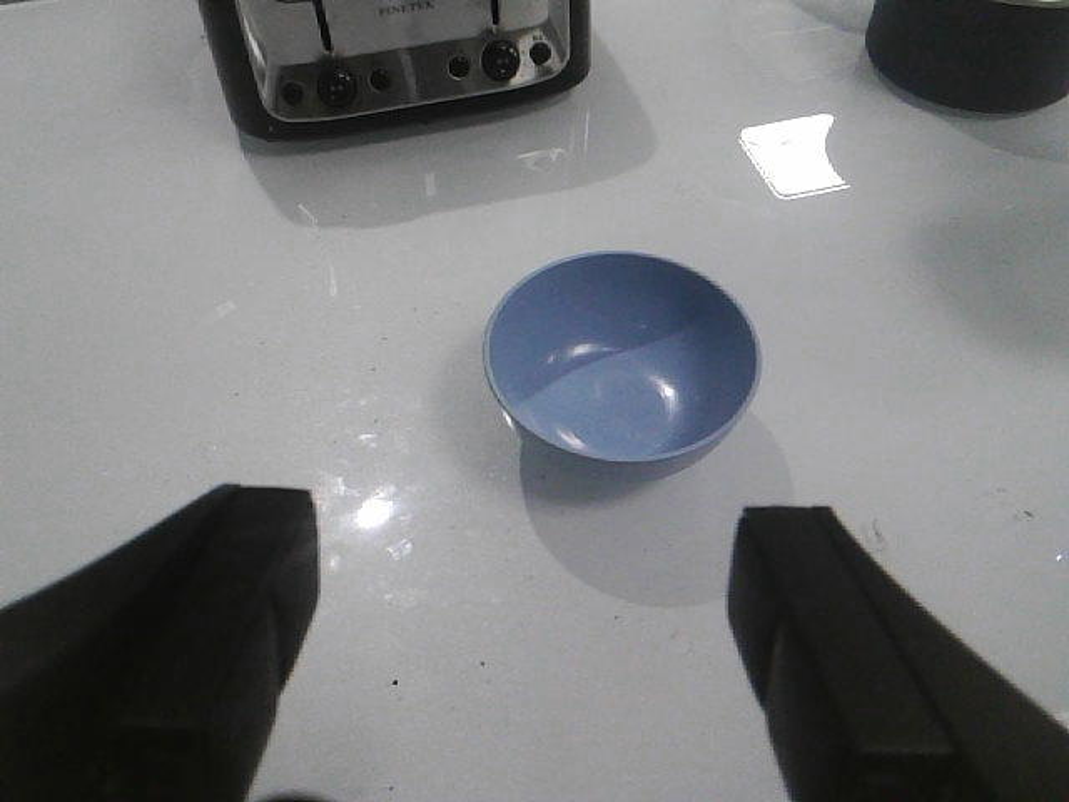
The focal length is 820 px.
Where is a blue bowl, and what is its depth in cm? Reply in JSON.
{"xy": [622, 360], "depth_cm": 45.6}
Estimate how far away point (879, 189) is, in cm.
54.8
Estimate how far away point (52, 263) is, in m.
0.523
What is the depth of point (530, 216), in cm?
54.1
